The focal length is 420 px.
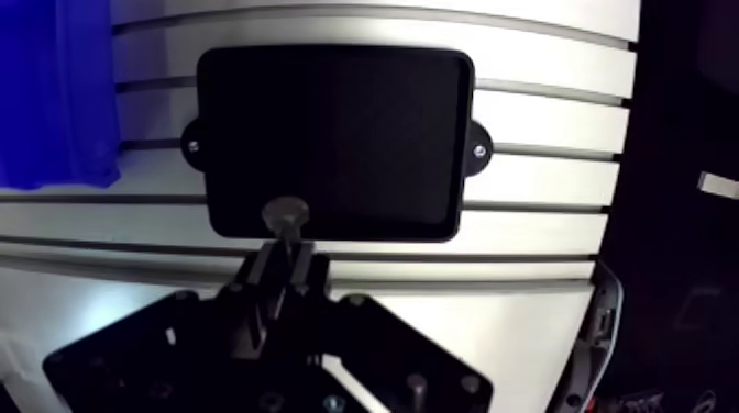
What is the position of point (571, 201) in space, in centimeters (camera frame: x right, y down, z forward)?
(18.1, -1.4, 33.9)

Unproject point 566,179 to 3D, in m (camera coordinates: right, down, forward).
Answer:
(0.172, -0.033, 0.330)

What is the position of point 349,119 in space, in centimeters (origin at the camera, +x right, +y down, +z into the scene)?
(-1.2, -7.3, 30.5)

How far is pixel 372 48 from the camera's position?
0.283 meters

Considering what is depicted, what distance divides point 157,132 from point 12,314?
0.346 m

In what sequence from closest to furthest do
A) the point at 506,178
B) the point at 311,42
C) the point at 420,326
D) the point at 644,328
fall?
the point at 311,42 → the point at 506,178 → the point at 420,326 → the point at 644,328

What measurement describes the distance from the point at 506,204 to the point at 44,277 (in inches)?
18.70

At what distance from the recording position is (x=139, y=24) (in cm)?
27.9

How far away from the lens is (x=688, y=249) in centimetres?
147.1

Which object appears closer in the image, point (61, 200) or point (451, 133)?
point (451, 133)

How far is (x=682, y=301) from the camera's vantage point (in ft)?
5.207

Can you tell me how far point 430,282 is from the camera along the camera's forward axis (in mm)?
372

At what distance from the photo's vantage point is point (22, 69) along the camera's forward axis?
26.1cm

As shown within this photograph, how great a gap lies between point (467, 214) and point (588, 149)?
121mm

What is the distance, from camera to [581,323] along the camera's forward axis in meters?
0.400

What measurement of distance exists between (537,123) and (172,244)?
0.331 m

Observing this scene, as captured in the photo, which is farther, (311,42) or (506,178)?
(506,178)

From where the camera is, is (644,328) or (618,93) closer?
(618,93)

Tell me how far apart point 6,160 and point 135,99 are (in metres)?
0.130

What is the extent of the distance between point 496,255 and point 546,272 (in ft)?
0.184

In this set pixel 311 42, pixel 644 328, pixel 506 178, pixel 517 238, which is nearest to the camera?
pixel 311 42

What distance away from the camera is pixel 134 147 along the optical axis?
0.321 meters

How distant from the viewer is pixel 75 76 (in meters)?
0.235
